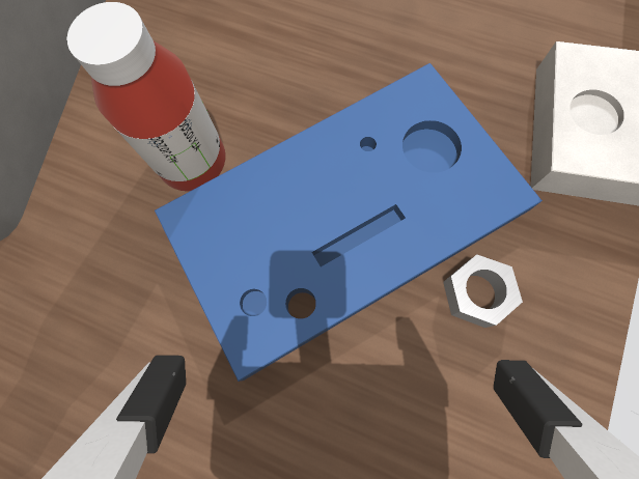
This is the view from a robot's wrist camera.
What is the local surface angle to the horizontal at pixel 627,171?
0°
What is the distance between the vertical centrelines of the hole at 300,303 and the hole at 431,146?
11.7 cm
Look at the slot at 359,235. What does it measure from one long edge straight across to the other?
1.0 cm
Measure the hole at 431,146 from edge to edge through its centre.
3.4 cm
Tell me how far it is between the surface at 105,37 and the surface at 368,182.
14.5 cm
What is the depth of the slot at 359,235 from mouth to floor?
1.0 cm
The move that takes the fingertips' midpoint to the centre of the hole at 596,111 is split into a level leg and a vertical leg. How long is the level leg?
19.9 cm
